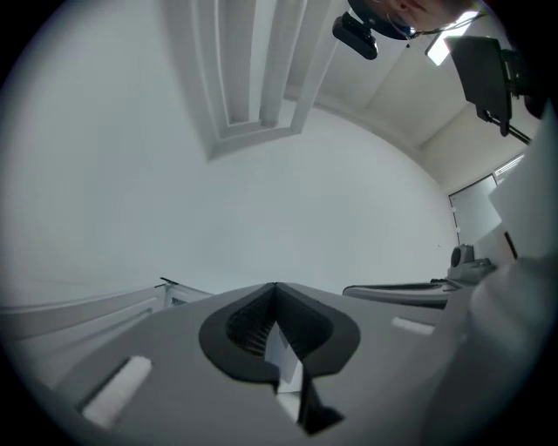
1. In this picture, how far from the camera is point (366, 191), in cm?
80.1
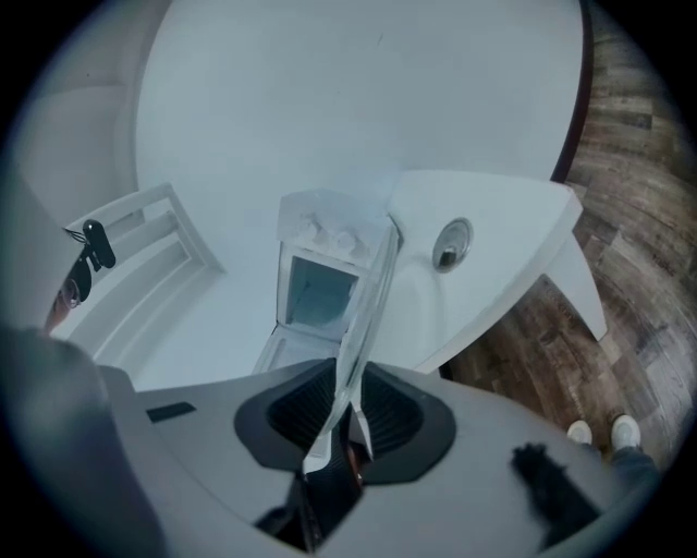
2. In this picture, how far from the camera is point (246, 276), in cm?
90.6
